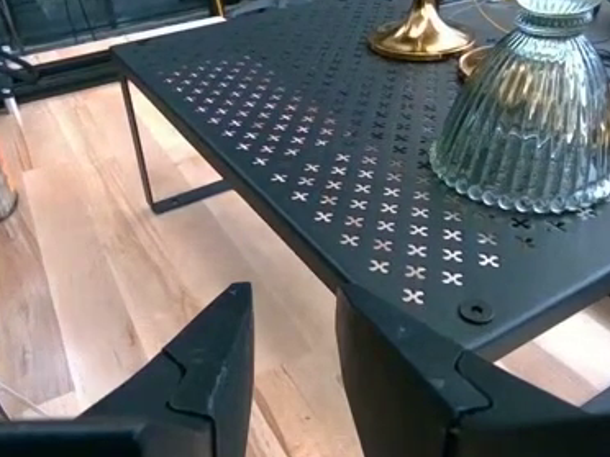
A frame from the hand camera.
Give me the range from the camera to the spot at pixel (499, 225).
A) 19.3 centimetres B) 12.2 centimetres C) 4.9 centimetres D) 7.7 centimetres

A

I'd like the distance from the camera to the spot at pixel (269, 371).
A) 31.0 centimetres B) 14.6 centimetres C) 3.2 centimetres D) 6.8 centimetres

A

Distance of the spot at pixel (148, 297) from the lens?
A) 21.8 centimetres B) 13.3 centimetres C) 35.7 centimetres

C

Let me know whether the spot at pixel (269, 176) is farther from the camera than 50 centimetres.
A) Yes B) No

B

